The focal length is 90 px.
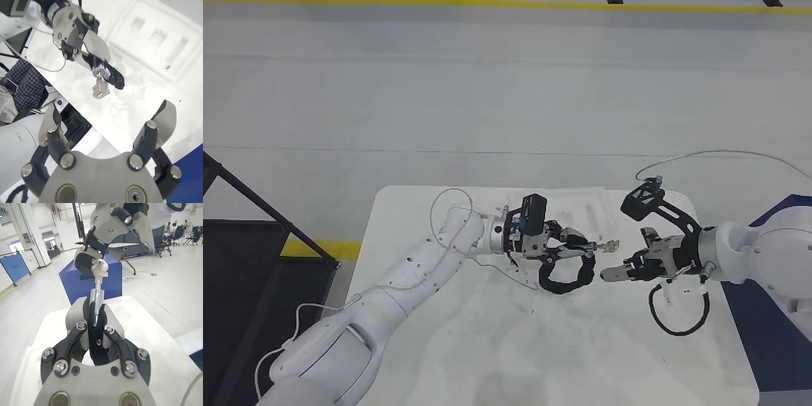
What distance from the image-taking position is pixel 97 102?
45.9 cm

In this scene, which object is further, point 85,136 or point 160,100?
point 85,136

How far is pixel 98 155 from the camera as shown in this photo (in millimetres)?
1244

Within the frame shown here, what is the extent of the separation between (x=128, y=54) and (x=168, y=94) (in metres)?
0.233

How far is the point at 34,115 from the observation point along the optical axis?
441 mm

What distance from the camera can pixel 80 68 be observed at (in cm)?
45.7

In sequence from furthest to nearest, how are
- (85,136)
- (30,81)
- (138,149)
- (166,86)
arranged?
(85,136), (30,81), (166,86), (138,149)

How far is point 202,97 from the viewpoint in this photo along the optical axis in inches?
12.36

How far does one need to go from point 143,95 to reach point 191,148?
306 mm

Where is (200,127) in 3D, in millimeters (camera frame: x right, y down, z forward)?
(404, 107, 331)

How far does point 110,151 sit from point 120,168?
1.268 metres

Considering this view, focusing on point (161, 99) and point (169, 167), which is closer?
point (169, 167)

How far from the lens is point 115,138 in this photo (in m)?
0.460

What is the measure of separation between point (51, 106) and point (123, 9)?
481 mm

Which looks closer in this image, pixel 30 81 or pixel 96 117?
pixel 96 117

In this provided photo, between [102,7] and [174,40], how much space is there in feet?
1.121

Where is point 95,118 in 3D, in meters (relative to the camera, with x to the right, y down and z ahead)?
(-0.032, 0.088, 0.477)

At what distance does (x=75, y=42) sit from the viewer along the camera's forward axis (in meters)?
0.172

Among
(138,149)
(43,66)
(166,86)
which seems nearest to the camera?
(138,149)

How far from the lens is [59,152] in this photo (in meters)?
0.066

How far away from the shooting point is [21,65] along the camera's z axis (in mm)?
687

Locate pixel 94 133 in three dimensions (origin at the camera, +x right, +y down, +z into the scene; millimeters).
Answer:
(-60, 273, 788)

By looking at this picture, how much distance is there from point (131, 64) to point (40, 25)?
1.864 ft
